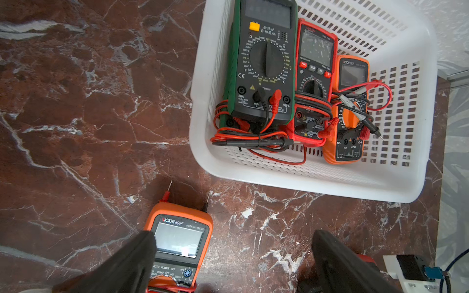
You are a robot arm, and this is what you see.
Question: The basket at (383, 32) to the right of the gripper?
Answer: yes

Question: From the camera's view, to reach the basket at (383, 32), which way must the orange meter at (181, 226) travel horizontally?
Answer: right

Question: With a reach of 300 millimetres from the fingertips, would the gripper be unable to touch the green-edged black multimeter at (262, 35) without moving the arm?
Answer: no

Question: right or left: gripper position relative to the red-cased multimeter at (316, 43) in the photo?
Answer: left

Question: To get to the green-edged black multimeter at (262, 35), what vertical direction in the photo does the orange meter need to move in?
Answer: up

